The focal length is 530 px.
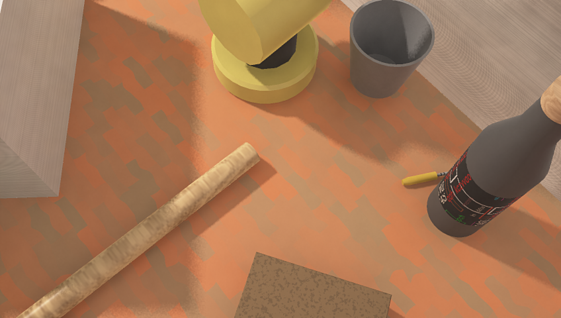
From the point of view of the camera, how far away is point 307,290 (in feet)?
1.528

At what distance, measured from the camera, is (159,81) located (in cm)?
60.1

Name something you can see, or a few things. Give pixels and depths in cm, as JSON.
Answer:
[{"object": "cup", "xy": [388, 44], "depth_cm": 60.8}, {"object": "bottle", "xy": [498, 167], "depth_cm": 40.7}, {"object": "plug", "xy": [422, 178], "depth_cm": 55.4}]

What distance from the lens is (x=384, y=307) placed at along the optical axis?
0.462m

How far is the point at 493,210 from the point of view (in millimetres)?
460

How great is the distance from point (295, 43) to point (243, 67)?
0.202ft

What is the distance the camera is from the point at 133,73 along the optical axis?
604 mm

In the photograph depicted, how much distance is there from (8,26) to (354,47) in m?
0.319

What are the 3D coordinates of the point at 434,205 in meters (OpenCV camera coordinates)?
(0.154, 0.046, 0.526)

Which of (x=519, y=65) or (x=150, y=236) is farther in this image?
(x=519, y=65)

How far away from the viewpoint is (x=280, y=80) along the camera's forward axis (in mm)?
567

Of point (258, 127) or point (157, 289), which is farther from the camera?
point (258, 127)

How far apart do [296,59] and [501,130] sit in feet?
0.814

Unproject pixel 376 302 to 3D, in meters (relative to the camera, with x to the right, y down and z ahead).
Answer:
(0.085, 0.126, 0.464)

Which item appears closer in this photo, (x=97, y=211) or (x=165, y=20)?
(x=97, y=211)

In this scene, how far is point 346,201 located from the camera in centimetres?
54.9

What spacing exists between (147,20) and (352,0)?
0.402 meters

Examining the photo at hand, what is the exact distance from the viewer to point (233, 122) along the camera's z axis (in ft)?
1.913
